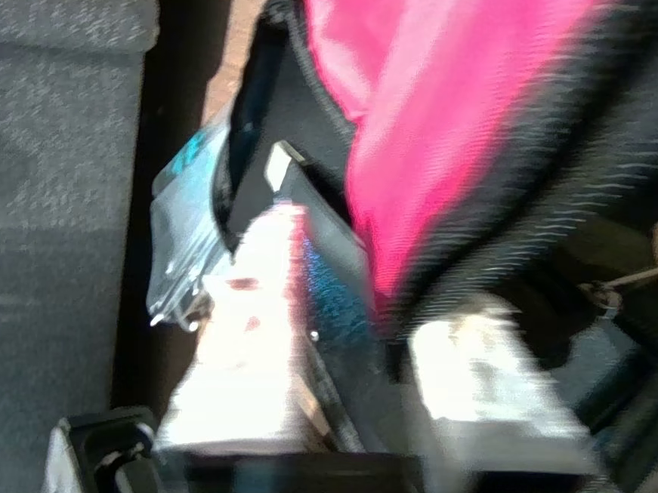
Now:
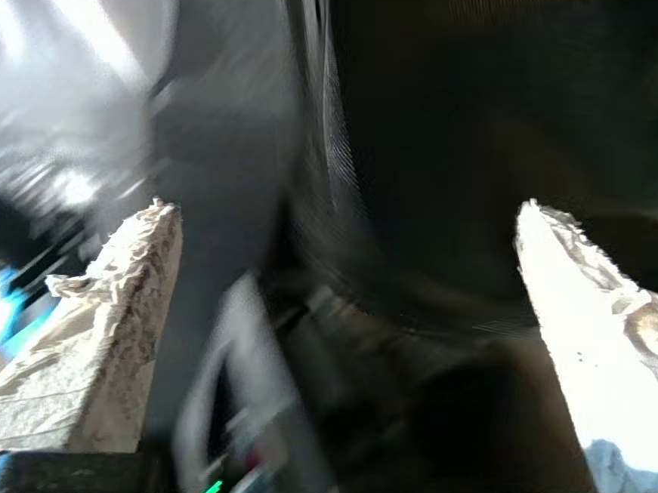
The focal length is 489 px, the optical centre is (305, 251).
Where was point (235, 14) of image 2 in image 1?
[37, 140]
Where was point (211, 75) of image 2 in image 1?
[18, 199]
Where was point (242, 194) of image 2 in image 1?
[70, 311]
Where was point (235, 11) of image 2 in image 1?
[36, 137]
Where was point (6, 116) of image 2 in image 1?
out of view
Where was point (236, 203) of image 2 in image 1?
[64, 321]
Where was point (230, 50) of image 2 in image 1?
[36, 174]
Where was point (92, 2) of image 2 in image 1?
out of view
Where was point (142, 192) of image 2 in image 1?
out of view
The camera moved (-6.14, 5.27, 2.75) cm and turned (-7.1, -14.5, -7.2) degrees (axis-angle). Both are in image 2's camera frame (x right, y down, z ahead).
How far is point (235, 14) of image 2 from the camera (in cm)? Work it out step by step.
In image 1: (37, 140)
Lens distortion: small
With the camera's turn undone = (37, 140) rotated by (7.1, 14.5, 7.2) degrees = (192, 64)
Disparity in y = 64 - 14 = 50 px
Pixels from centre = 64 - 251 = -187 px
Depth = (focal length * move down - pixels from centre * move ahead) / disparity = (489 * 5.27 - (-187) * 2.75) / 50 = (2577.03 - (-514.25)) / 50 = 3091.28 / 50 = 61.8 cm
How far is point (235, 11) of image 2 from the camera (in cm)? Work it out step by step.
In image 1: (36, 137)
Lens distortion: small
With the camera's turn undone = (36, 137) rotated by (7.1, 14.5, 7.2) degrees = (192, 61)
Disparity in y = 61 - 11 = 50 px
Pixels from centre = 61 - 251 = -190 px
Depth = (focal length * move down - pixels from centre * move ahead) / disparity = (489 * 5.27 - (-190) * 2.75) / 50 = (2577.03 - (-522.5)) / 50 = 3099.53 / 50 = 62.0 cm
